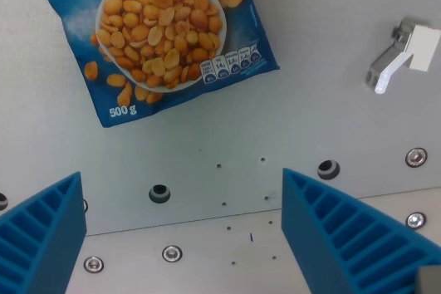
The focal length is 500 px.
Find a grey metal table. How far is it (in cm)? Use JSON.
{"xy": [183, 141], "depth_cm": 44.4}
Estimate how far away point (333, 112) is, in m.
0.434
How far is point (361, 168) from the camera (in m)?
0.461
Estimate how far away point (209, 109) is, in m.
0.430
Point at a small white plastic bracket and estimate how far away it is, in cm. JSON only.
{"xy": [401, 54], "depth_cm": 39.2}
